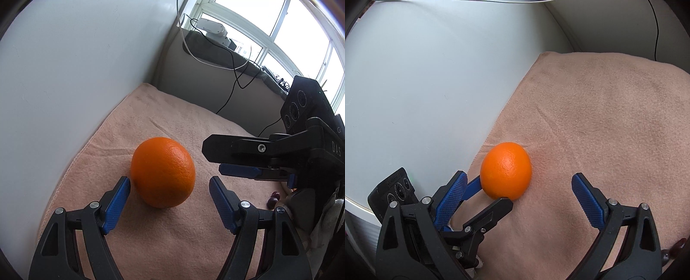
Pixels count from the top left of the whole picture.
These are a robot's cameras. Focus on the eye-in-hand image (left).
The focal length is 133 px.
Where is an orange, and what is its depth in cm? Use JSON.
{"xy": [163, 172], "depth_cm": 10.3}
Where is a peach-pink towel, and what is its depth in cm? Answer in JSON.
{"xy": [151, 121], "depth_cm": 22.3}
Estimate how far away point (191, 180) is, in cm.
11.3
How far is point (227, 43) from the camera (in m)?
0.331
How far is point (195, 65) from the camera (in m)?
0.379
